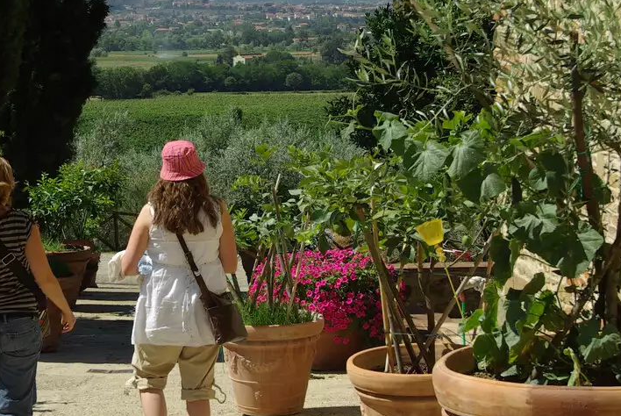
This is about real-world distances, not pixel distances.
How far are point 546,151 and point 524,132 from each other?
0.25 m

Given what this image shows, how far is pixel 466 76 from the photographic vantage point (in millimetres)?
4611

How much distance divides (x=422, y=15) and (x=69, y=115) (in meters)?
11.3

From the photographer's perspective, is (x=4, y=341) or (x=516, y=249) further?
(x=4, y=341)

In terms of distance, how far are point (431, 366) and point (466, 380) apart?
66.2 inches

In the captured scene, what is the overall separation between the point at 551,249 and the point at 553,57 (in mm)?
676

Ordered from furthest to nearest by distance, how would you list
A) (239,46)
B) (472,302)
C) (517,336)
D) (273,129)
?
(239,46), (273,129), (472,302), (517,336)

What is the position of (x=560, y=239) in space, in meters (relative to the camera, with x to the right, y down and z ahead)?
(0.83, 0.10, 4.20)

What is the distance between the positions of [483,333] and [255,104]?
48243 millimetres

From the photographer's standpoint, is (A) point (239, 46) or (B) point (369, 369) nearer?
(B) point (369, 369)

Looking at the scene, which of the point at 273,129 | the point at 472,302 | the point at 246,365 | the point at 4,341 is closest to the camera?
the point at 4,341

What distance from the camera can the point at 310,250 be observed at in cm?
956

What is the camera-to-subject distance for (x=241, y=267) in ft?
41.7

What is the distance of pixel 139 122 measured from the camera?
142 feet

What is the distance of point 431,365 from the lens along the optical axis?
5800 mm

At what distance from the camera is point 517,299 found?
433 cm

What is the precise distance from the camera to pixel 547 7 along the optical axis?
4.41 metres

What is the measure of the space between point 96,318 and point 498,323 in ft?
31.3

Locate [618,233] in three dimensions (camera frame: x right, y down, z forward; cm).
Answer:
(106, 9, 437)

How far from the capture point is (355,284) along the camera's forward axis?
890 cm

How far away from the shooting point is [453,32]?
4.61m

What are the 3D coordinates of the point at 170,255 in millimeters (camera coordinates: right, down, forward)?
(-647, 221, 5692)

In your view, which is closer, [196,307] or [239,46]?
[196,307]
